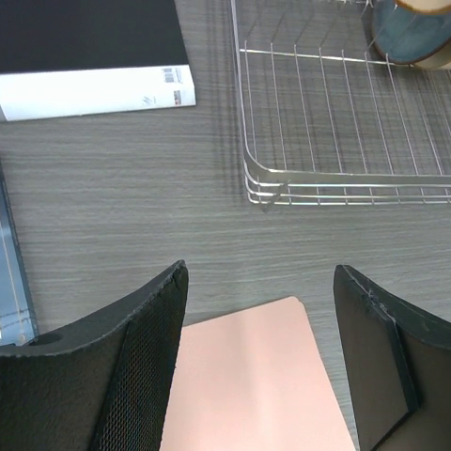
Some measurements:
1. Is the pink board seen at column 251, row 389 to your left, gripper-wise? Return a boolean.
True
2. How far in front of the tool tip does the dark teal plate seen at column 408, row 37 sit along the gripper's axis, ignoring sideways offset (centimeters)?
~37.4 cm
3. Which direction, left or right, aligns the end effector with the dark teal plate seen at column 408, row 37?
Right
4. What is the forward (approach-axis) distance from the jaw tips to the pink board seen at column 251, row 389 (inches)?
~0.4 in
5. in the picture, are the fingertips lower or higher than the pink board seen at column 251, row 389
Higher
